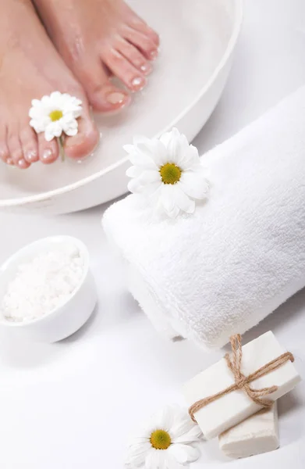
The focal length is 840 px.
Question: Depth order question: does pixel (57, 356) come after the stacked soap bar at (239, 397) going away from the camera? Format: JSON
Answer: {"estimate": true}

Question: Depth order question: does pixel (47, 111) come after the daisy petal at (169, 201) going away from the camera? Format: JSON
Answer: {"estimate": true}

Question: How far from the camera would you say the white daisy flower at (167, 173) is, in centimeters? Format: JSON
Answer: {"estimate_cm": 58.1}

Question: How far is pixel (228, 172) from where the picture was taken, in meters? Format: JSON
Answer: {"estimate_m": 0.582}

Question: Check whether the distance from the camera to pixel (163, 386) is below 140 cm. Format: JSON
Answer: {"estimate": true}

